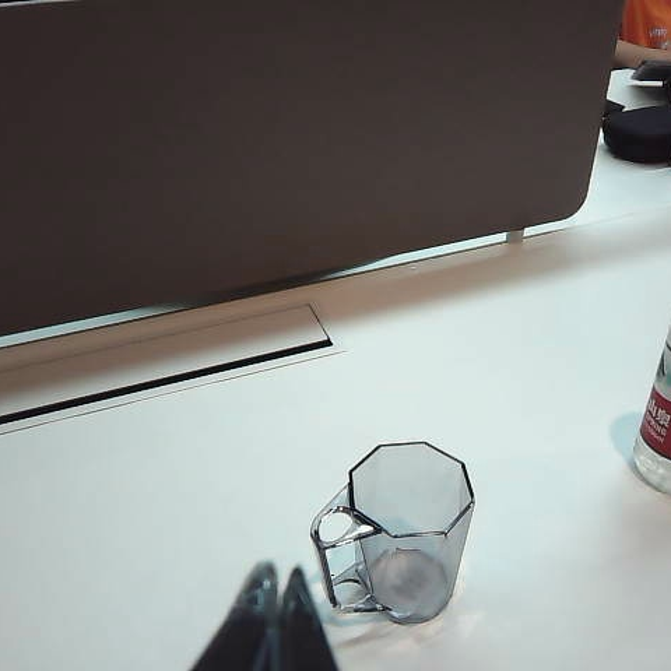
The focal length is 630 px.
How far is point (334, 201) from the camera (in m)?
0.74
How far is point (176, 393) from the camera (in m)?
0.65
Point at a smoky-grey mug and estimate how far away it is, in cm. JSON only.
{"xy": [408, 537], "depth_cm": 37.0}
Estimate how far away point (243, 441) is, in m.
0.59
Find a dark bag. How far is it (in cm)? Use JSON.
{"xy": [646, 129], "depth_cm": 108.8}
